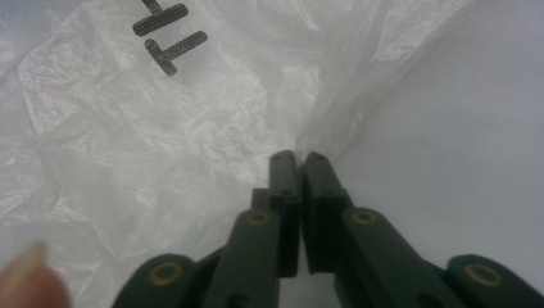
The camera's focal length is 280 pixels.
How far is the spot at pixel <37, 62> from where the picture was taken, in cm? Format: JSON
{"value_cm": 16.6}
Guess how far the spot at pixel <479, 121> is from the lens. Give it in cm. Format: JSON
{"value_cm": 13.7}
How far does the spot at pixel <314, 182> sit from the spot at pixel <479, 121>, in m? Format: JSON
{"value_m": 0.108}
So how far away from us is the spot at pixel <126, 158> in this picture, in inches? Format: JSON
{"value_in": 5.6}
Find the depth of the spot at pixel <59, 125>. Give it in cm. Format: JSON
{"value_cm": 15.7}
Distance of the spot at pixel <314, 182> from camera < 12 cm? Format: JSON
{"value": true}
